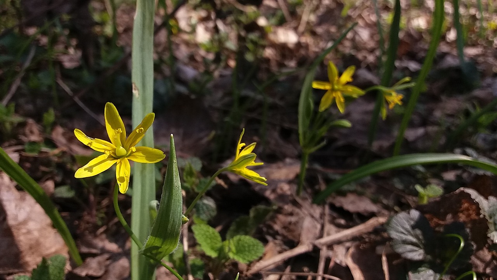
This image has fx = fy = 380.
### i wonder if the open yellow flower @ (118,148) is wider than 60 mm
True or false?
False

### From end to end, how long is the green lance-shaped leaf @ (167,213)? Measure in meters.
Maybe 0.033 m.

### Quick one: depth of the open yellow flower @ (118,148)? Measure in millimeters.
Maybe 106 mm.

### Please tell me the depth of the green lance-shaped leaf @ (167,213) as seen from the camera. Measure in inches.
Close to 3.9 in.

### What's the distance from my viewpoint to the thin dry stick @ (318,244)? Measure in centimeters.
I'd estimate 15.6 cm.

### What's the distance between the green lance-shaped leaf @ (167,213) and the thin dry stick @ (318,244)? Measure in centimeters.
Close to 7.9 cm.

